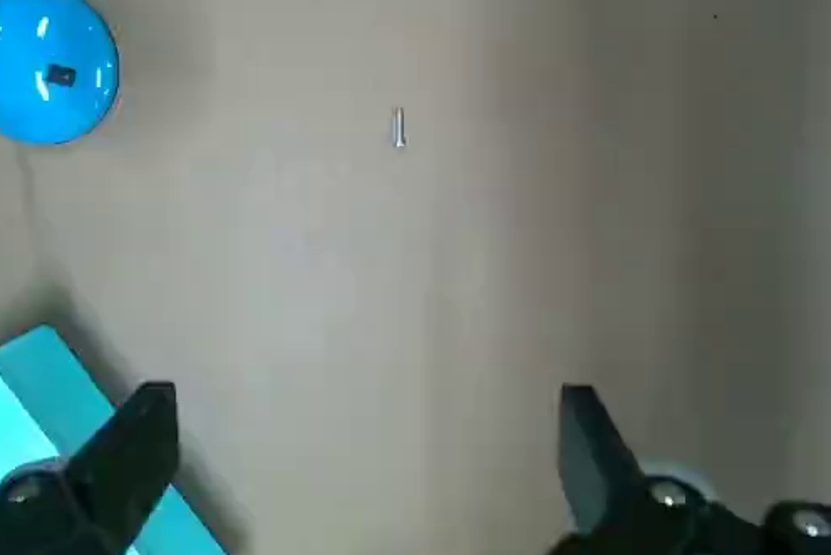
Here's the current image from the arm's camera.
### From the hand camera, give the long screw seen at x=399, y=128's vertical offset from the gripper centerline. I need it in millimeters.
up 45 mm

### How far away along the pointing direction is the long screw seen at x=399, y=128 from the gripper fingertips? I need it in millimeters.
approximately 438 mm

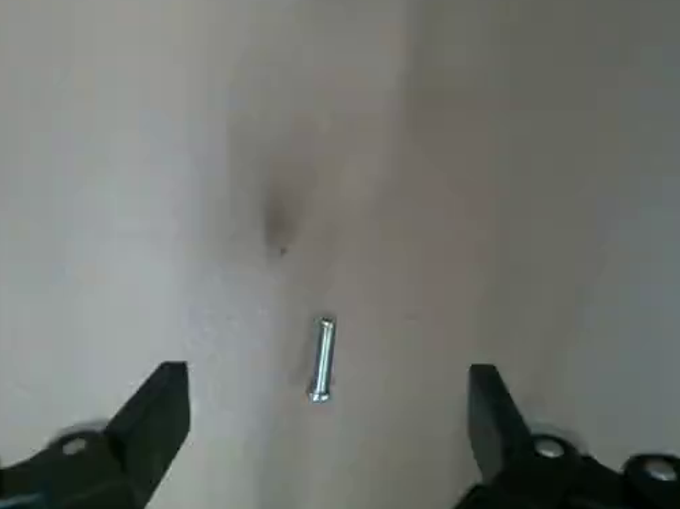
### How far away along the pointing direction is the long screw seen at x=319, y=358 from the gripper fingertips? I need it in millimeters.
approximately 56 mm

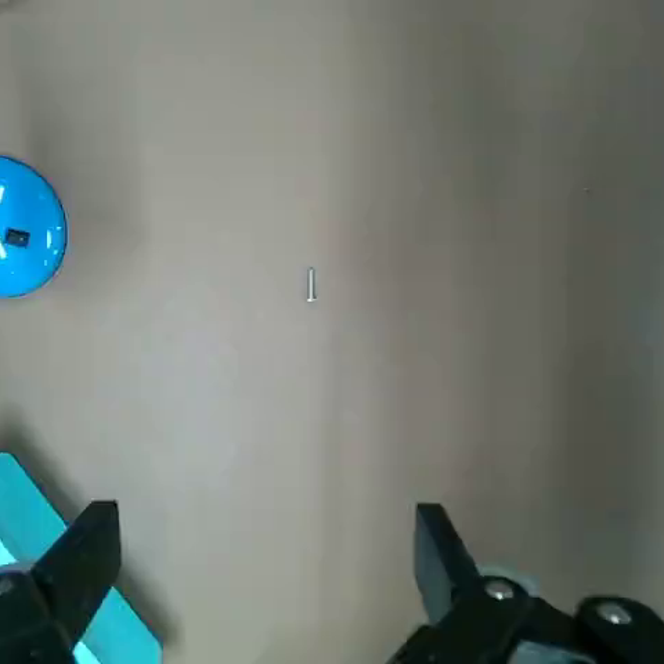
### How far away along the pointing direction is the long screw seen at x=311, y=284 from the gripper fingertips? I need it in millimeters.
approximately 411 mm

